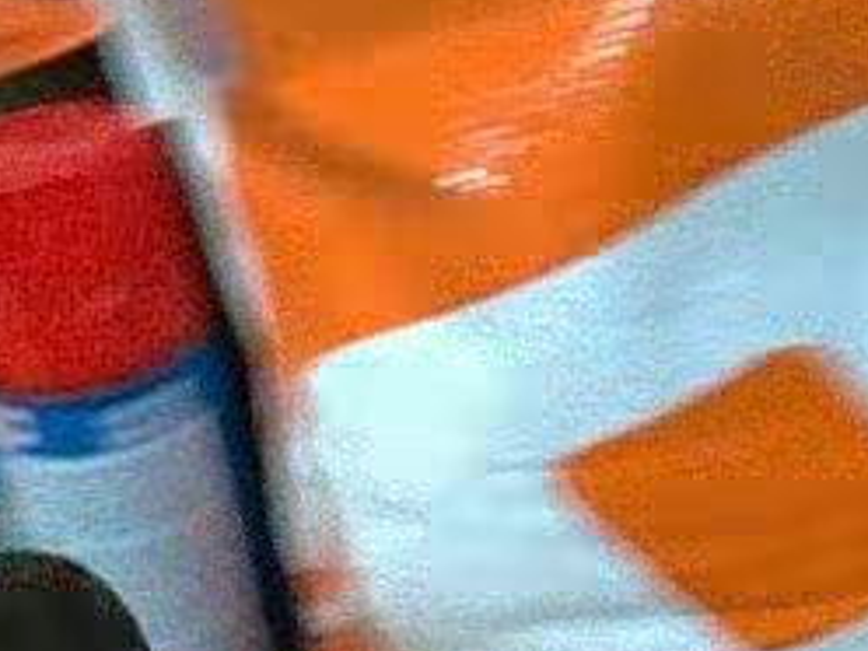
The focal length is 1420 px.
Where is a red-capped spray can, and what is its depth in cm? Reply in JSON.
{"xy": [54, 211], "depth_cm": 28.6}
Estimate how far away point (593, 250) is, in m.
0.21
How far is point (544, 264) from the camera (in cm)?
21.7
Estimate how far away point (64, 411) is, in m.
0.31
